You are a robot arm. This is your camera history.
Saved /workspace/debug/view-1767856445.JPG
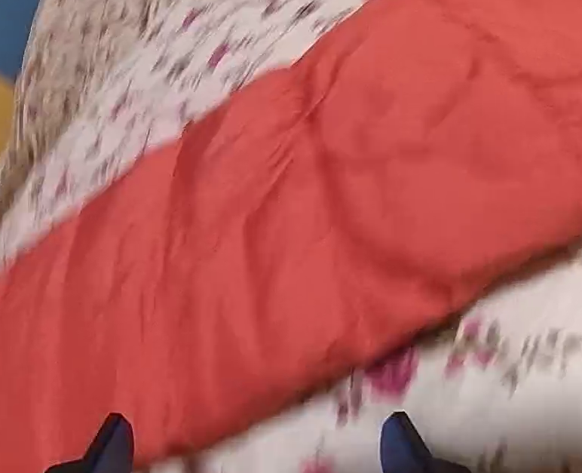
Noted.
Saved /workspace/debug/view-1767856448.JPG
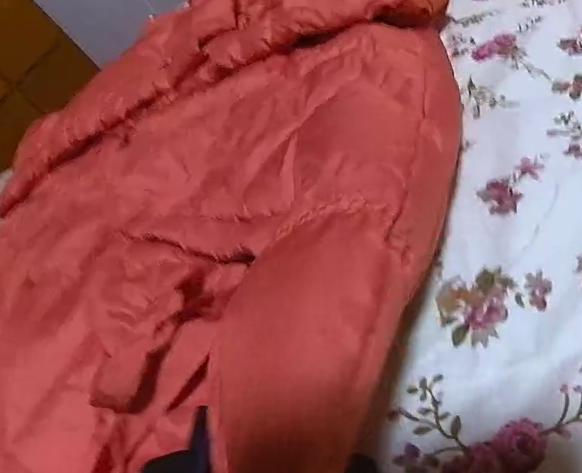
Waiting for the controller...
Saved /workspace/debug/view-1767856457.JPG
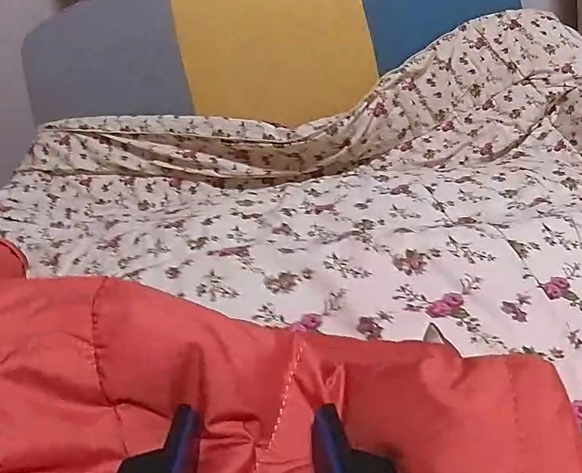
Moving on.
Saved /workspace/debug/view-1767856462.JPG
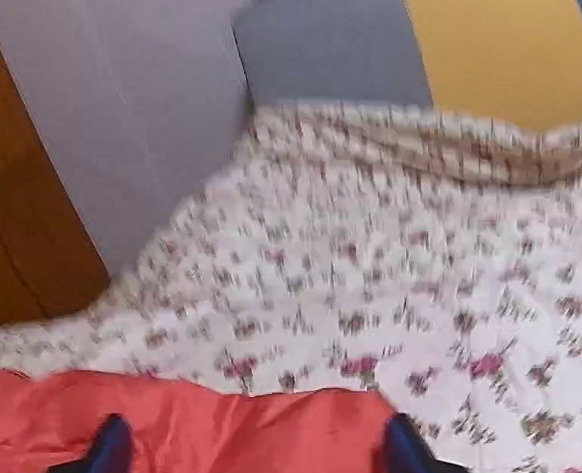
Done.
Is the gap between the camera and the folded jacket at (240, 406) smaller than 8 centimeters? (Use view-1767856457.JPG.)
no

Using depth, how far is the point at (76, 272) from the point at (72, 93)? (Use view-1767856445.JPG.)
They're about 82.4 centimeters apart.

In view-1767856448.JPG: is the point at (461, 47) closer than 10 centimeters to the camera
no

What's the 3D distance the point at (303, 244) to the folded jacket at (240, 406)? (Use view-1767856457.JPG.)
Best guess: 29.0 centimeters.

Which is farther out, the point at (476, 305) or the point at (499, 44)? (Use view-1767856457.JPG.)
Probably the point at (499, 44).

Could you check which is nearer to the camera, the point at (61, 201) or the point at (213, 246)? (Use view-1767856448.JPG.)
The point at (213, 246), it seems.

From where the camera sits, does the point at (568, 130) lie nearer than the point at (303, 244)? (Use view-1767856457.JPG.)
no

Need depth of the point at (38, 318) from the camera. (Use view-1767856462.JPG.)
Estimated at 143.2 centimeters.

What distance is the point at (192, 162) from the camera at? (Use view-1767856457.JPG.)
Roughly 89.9 centimeters from the viewpoint.

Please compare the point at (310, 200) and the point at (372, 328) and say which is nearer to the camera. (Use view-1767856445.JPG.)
The point at (372, 328) sits closer.

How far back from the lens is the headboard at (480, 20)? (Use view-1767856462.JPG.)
79.9 centimeters, roughly.

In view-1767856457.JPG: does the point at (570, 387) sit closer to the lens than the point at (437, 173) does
yes

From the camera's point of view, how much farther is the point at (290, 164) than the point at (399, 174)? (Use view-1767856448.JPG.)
The point at (290, 164) sits 4.3 centimeters further back.

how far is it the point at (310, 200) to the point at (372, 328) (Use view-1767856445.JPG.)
Roughly 5.9 centimeters.

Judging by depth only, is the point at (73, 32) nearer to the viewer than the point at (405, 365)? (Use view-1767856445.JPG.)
no

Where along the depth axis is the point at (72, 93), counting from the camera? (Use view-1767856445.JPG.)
Looks like 90.9 centimeters.

